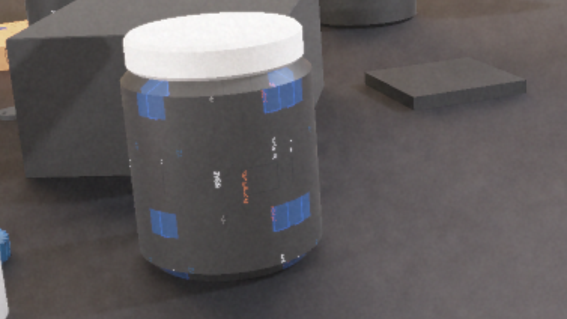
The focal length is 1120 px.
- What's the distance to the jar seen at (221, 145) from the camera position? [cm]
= 46.8
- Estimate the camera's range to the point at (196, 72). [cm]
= 46.2
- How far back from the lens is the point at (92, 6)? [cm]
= 71.7
